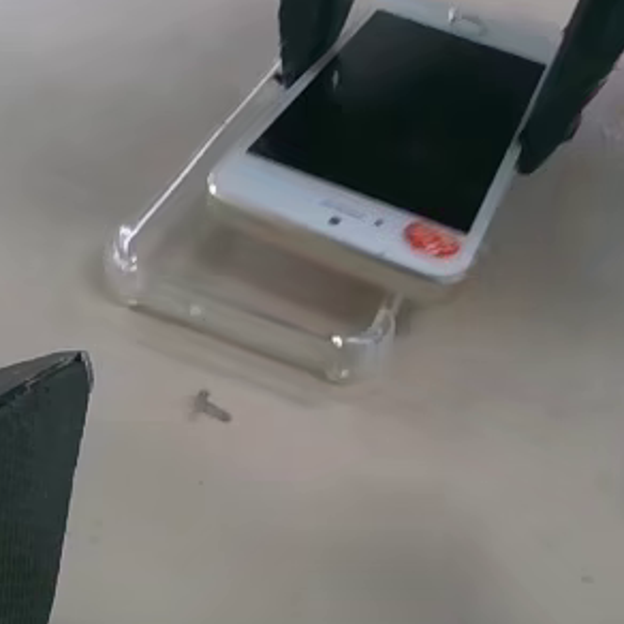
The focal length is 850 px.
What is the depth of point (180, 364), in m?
0.16
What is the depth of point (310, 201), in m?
0.17
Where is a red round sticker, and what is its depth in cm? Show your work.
Pixel: (428, 238)
Endpoints: (404, 230), (458, 251)
Apparent size = sqrt((458 - 404)^2 + (251 - 230)^2) = 58 px
Physical size: about 1.1 cm
Depth = focal length * physical size / apparent size = 850 * 1.1 / 58 = 16.1 cm
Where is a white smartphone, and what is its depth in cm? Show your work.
Pixel: (385, 152)
Endpoints: (292, 88), (509, 178)
Apparent size = sqrt((509 - 292)^2 + (178 - 88)^2) = 235 px
Physical size: about 5.5 cm
Depth = focal length * physical size / apparent size = 850 * 5.5 / 235 = 19.9 cm
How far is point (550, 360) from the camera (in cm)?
17.4
